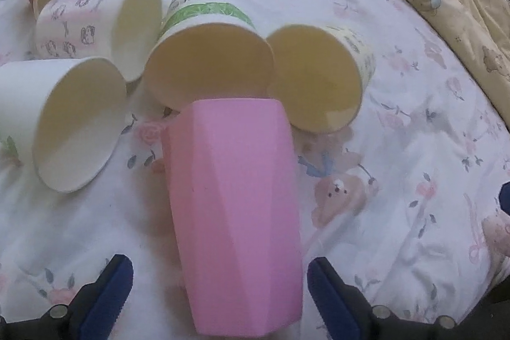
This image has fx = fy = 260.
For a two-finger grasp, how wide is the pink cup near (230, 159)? 5.2 centimeters
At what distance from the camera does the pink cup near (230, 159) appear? 9.6 centimeters
